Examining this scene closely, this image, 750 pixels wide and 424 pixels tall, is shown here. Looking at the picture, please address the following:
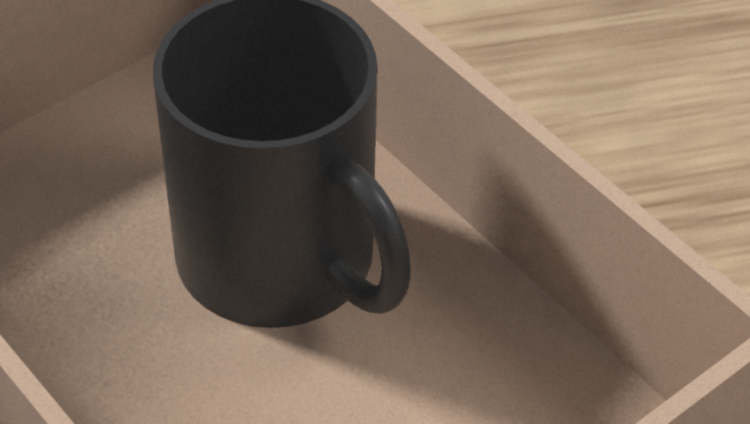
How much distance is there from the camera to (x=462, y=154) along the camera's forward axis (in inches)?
24.32

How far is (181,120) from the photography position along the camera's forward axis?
0.539 metres

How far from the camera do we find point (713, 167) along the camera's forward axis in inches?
26.23

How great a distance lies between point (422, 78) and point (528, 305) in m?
0.093

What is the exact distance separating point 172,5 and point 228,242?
155 mm

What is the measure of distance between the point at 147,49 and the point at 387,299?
19.4cm

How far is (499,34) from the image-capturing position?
71.5cm

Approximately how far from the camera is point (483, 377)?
23.33 inches

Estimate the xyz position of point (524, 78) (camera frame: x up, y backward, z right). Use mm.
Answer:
(57, -698, 63)

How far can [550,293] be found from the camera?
0.616 metres

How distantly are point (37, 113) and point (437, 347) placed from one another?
0.198 metres

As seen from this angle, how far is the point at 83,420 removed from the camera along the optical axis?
1.896 feet

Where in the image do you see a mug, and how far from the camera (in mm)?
(283, 196), 551 mm

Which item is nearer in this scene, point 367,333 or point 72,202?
point 367,333

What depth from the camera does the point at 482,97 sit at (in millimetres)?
586

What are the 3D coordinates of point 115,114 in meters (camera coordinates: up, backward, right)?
(0.040, -0.675, -0.106)

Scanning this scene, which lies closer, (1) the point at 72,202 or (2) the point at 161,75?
(2) the point at 161,75
